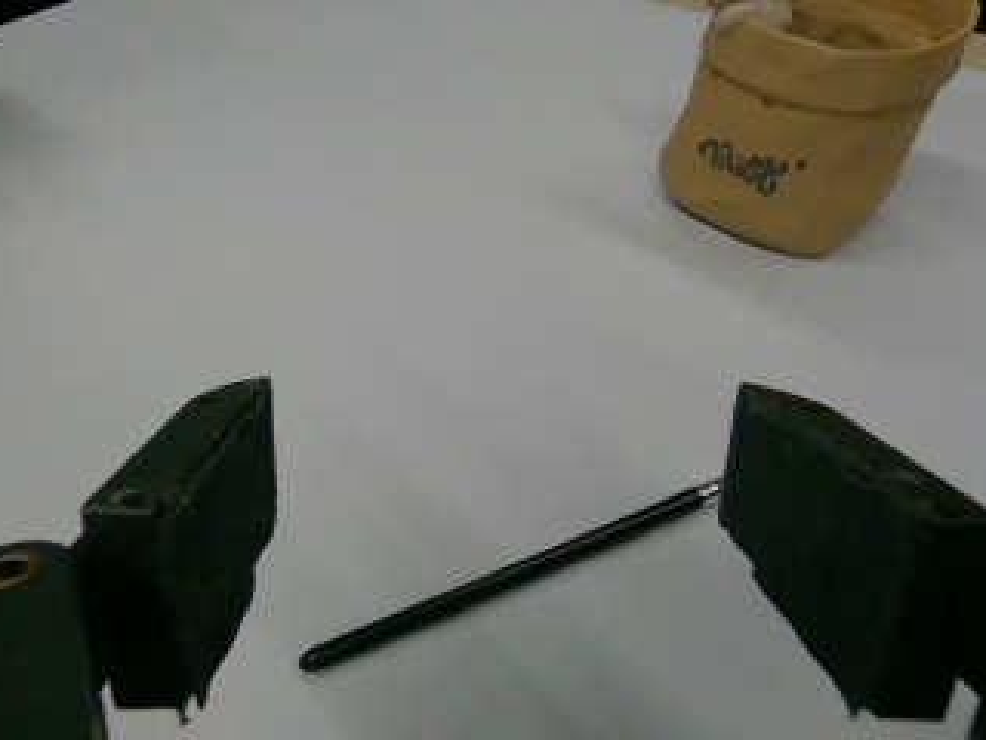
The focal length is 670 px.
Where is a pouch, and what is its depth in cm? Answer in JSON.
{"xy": [808, 127], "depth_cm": 21.4}
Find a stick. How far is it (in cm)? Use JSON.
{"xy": [506, 581], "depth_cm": 17.5}
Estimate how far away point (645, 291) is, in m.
0.243
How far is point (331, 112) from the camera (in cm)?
36.4
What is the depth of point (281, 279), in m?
0.273
